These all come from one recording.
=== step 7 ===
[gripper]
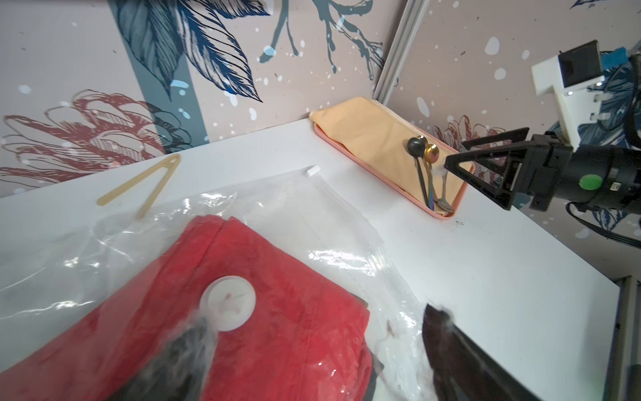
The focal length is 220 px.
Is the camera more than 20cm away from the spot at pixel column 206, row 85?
Yep.
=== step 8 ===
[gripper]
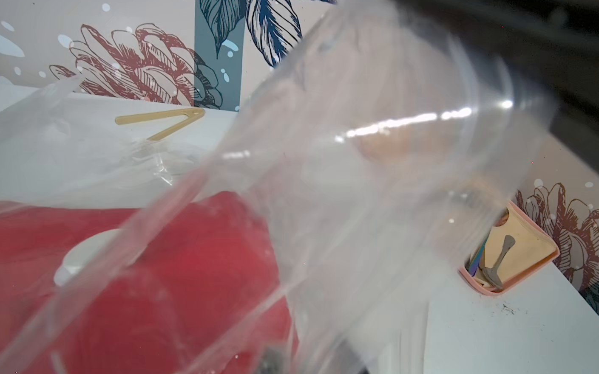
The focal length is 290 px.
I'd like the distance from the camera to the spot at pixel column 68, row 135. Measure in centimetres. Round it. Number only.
42
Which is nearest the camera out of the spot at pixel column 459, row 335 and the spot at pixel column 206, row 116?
spot at pixel column 459, row 335
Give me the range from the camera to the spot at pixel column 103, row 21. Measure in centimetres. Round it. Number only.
47
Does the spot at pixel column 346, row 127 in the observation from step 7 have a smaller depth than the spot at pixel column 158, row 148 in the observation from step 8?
Nope.
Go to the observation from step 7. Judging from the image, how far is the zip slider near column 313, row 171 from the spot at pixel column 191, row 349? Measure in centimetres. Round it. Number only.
40
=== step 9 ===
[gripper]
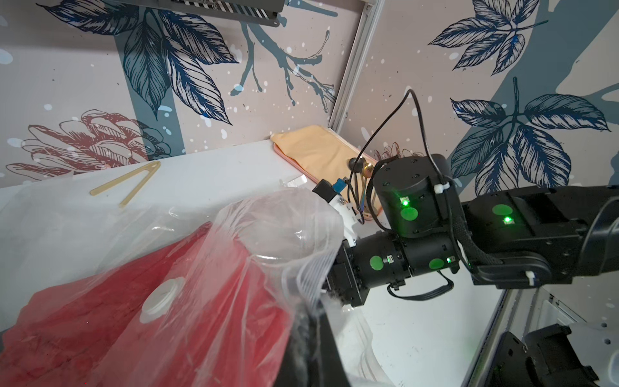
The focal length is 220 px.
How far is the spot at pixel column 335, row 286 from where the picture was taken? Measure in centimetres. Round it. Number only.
25
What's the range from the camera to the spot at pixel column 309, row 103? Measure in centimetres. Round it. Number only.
82
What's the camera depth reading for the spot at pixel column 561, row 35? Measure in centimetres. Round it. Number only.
42
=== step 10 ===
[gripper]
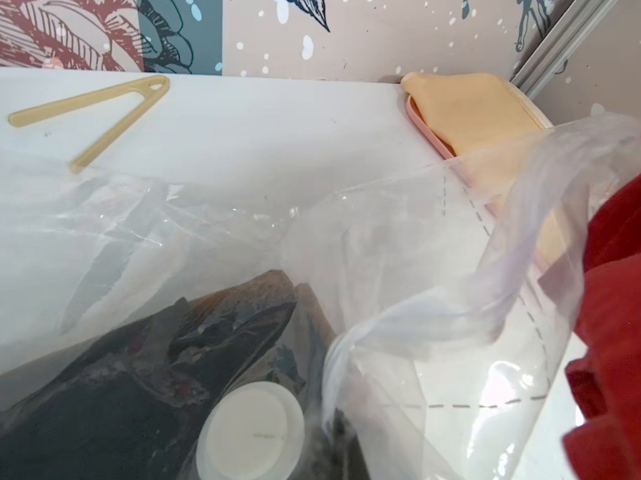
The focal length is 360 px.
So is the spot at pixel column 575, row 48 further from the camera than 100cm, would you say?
Nope.
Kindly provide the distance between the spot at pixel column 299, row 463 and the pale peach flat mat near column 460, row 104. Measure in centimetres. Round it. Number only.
57
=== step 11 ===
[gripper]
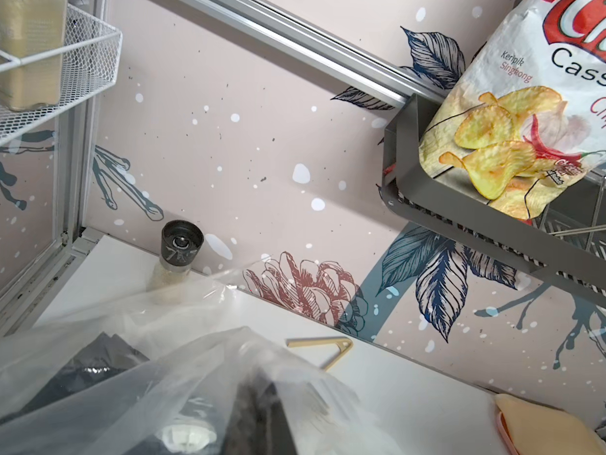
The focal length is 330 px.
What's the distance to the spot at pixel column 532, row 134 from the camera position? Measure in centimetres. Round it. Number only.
33
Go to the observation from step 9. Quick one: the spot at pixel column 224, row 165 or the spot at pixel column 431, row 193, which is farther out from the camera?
spot at pixel column 224, row 165
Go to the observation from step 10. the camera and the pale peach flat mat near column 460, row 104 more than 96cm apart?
Nope.
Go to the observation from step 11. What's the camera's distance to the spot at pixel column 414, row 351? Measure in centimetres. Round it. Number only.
76
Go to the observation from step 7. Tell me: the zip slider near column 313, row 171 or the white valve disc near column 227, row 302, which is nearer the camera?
white valve disc
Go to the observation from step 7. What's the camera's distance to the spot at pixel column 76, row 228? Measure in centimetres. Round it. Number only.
32
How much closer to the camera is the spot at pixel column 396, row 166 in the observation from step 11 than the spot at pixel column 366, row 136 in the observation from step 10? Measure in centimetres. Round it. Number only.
7
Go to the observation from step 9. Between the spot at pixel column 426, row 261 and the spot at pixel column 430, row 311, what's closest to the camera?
spot at pixel column 426, row 261
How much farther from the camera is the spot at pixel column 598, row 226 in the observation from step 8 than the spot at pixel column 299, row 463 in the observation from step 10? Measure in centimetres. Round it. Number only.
41
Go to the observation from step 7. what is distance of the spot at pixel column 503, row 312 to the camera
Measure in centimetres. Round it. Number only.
37
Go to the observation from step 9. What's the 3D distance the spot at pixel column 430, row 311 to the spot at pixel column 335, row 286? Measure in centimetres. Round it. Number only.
31
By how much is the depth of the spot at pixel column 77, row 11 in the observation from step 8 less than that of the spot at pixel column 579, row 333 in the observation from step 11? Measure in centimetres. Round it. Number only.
28
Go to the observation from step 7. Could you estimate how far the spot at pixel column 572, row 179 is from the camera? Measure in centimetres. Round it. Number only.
23
